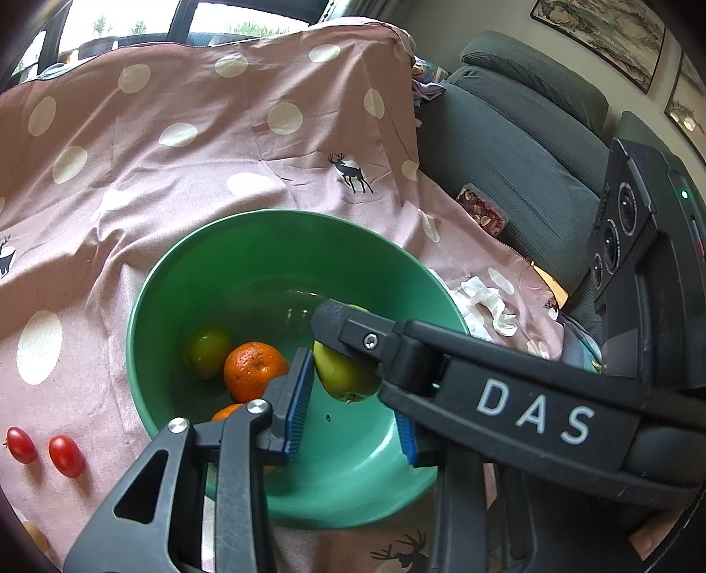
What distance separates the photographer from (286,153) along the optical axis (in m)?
0.41

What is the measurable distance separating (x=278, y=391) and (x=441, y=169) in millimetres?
613

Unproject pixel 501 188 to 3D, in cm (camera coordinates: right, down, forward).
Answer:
(33.7, -22.8, 52.1)

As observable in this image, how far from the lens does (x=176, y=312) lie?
5.52 inches

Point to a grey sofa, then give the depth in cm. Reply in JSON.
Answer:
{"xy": [530, 146], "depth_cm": 52.3}

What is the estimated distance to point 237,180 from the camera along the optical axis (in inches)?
12.76

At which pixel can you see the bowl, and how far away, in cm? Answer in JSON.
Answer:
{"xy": [265, 229], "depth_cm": 18.9}

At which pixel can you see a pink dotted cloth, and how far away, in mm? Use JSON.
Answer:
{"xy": [177, 176], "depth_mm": 283}

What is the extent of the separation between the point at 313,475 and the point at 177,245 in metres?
0.16

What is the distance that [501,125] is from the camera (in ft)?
1.81

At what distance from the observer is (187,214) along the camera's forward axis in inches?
9.83

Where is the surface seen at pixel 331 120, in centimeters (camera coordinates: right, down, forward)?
(-4.1, -30.9, 42.7)

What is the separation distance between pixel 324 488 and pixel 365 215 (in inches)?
14.04

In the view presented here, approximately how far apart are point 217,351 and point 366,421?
0.11m

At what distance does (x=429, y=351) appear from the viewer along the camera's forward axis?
0.223ft

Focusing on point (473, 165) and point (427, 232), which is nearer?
point (427, 232)

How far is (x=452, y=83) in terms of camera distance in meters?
0.67

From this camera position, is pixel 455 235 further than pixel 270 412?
Yes

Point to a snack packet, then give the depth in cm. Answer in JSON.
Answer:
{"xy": [483, 212], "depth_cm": 50.0}

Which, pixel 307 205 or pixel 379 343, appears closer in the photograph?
pixel 379 343

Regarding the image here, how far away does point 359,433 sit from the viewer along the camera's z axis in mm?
170
